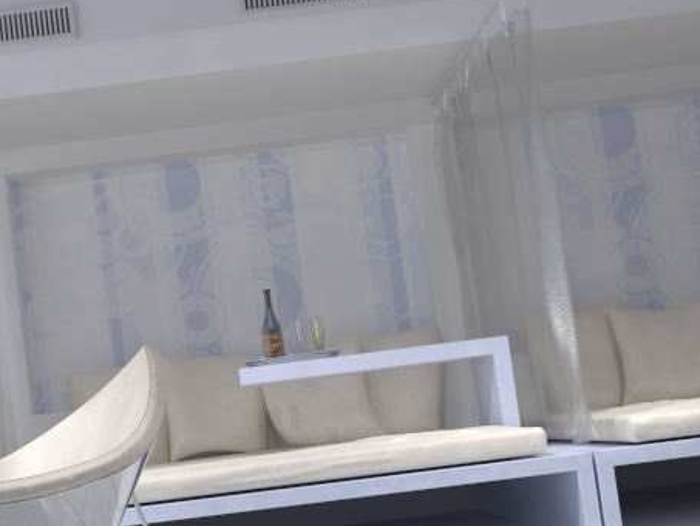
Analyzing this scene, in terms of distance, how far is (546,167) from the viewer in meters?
4.85

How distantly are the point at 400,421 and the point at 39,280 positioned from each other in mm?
1924

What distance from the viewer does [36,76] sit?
18.6 feet

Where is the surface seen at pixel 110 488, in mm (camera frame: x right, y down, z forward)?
(-517, 487, 2917)

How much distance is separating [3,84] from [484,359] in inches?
90.2

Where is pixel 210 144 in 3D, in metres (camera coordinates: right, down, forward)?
(-0.68, -0.58, 6.70)

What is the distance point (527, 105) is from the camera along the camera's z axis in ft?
15.8

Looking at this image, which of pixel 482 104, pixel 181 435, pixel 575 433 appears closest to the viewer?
pixel 575 433

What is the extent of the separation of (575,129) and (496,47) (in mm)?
1863

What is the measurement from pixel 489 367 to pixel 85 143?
235cm

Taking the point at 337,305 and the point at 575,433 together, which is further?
the point at 337,305

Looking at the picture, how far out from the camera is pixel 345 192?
693 cm

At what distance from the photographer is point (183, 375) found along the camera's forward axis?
6.42 metres

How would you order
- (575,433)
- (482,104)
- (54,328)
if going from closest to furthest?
(575,433), (482,104), (54,328)

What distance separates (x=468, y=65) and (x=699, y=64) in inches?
61.5

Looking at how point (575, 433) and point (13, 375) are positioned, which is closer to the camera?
point (575, 433)

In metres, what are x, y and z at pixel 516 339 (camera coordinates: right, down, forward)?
(0.66, 0.31, 5.55)

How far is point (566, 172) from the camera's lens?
7042 millimetres

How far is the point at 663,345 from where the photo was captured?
6.58 meters

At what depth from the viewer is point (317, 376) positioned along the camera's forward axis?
5.48 metres

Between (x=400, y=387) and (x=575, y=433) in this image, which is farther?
(x=400, y=387)

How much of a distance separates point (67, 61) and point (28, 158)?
1.07m

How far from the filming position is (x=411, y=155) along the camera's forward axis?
6871 mm
